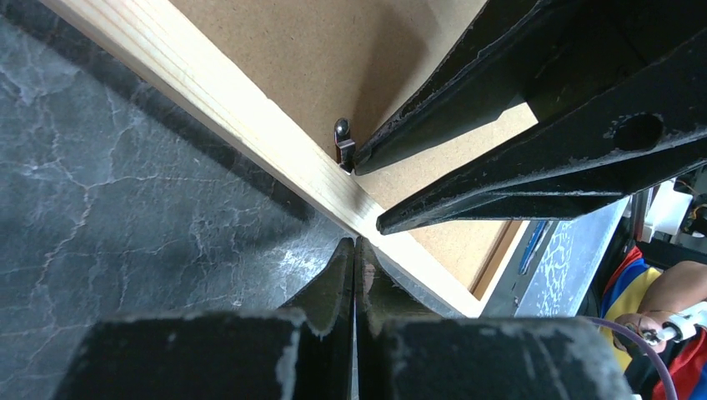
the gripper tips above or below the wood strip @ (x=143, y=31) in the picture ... below
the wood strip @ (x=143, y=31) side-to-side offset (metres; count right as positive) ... -0.04
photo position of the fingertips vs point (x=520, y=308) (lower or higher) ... higher
